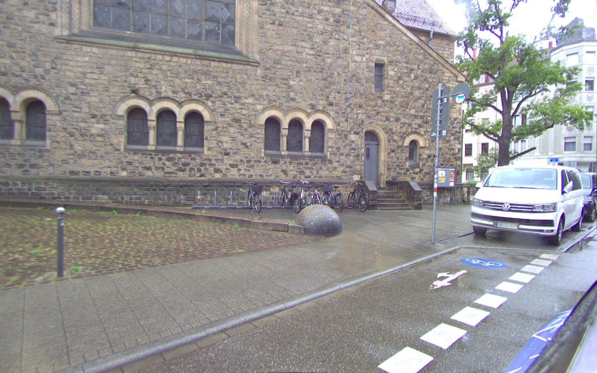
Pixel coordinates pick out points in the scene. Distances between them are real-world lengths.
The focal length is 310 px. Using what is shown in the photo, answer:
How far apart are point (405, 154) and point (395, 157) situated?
607 millimetres

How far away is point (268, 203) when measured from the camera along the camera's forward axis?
42.5ft

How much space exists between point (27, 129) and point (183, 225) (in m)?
7.91

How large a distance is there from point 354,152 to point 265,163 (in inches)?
164

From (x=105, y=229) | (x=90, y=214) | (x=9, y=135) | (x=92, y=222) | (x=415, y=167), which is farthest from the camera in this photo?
(x=415, y=167)

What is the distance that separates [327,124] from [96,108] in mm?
9017

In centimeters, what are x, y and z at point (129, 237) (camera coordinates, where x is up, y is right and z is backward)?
(-108, -338, -631)

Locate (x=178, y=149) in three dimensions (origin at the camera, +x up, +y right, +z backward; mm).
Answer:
(1275, -4549, -12104)

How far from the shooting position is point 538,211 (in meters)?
7.12

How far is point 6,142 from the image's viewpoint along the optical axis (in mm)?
10710

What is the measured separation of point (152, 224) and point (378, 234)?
5777 mm

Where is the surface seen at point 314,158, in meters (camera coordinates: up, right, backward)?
(1.03, 0.88, -13.58)

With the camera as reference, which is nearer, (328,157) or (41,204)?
(41,204)

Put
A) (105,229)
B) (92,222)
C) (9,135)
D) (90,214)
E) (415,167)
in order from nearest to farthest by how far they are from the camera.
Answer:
(105,229) < (92,222) < (90,214) < (9,135) < (415,167)

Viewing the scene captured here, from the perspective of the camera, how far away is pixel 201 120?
41.3 ft

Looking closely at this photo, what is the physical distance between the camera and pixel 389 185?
15.6 metres

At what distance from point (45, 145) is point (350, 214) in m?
11.1

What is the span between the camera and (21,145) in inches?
420

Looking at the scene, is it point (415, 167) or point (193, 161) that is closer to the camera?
point (193, 161)

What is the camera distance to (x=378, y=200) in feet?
43.1

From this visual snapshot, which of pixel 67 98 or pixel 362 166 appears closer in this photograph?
pixel 67 98

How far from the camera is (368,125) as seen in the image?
1547cm

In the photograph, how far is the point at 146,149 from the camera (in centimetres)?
1179
